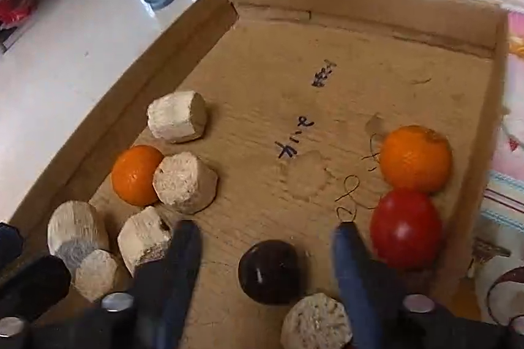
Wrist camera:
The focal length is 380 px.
With the gripper opened to 45 millimetres, will the dark round fruit seen at (271, 277) fit between the fingers?
A. Yes
B. No
A
